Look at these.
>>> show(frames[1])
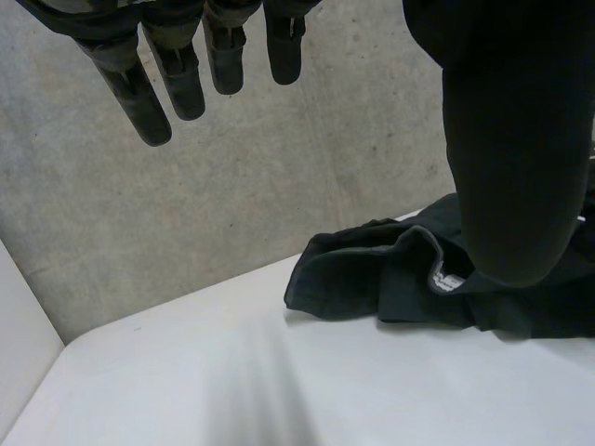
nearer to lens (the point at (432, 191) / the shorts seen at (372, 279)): The shorts seen at (372, 279).
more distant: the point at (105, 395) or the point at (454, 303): The point at (105, 395).
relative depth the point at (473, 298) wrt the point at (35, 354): -175 millimeters.
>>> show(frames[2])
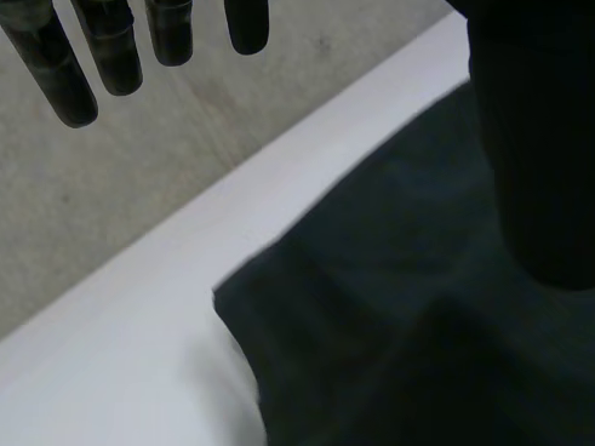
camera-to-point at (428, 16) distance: 771 millimeters.
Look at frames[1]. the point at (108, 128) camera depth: 592 millimeters.
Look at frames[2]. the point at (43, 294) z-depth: 598 millimeters.
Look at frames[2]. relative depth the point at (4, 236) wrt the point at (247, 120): -111 millimeters.
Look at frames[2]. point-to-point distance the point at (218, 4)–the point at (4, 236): 406 millimeters.
